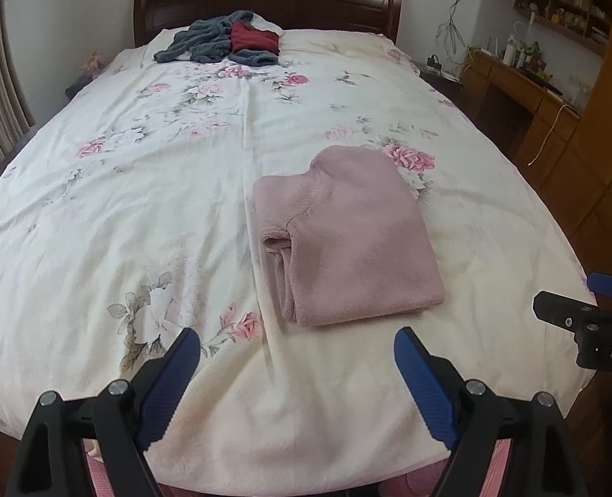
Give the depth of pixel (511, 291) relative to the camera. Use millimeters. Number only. 366
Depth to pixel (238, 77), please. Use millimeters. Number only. 850
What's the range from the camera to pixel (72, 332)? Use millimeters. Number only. 262
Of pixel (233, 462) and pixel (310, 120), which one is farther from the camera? pixel (310, 120)
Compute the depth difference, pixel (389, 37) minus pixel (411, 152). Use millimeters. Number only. 815
